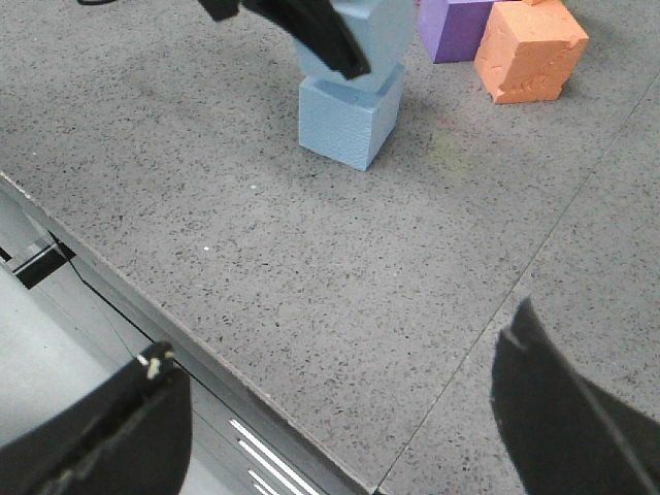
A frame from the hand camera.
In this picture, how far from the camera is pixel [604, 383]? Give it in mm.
306 mm

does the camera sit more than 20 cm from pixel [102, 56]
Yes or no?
yes

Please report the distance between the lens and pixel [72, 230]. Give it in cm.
35.2 cm

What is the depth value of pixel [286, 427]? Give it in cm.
29.1 cm

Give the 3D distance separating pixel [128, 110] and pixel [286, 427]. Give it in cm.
28.9 cm

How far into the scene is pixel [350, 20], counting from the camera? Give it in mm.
302 mm

